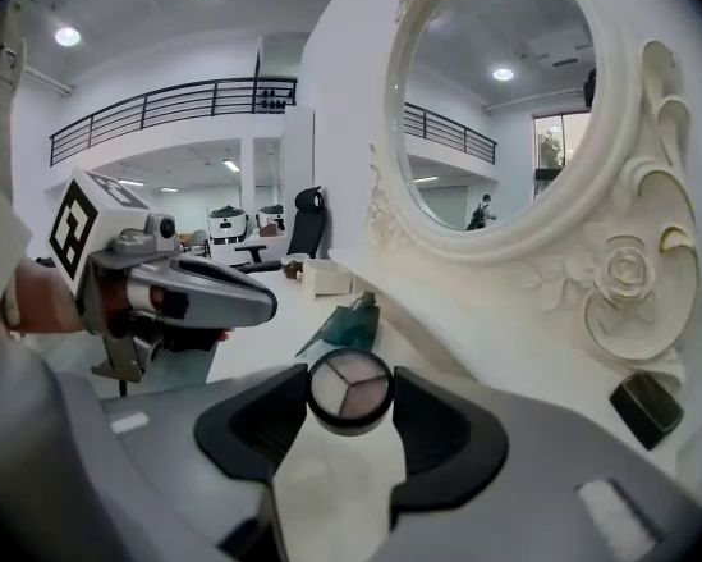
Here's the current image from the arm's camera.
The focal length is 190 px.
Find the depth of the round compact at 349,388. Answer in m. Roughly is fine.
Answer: 0.10
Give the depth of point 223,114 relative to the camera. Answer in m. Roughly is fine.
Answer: 2.18
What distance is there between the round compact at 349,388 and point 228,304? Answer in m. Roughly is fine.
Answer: 0.10
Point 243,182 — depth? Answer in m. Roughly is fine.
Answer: 2.67
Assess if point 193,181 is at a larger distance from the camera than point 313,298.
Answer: yes
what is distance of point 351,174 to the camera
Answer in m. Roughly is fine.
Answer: 0.74
